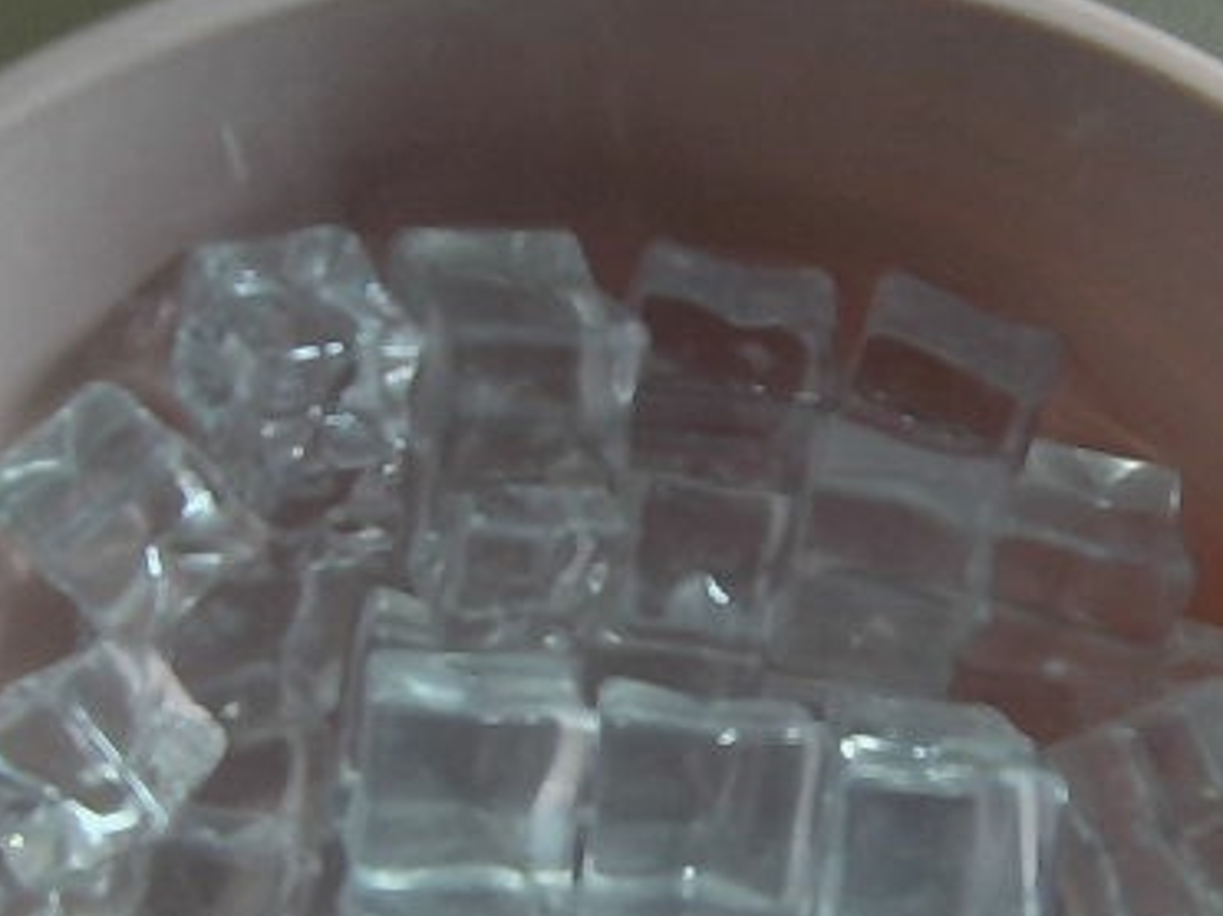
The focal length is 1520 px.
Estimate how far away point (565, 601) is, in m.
0.165
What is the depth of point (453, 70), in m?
0.131
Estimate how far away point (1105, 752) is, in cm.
17.0
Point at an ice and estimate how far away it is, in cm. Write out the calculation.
Position in the image: (107, 502)
Edge pixels: (36, 426), (195, 599)
Size in the image = sqrt((195 - 36)^2 + (599 - 426)^2) = 235 px
Actual size ≈ 2.3 cm
Distance from the camera = focal length * actual size / size in the image = 1520 * 2.3 / 235 = 14.9 cm
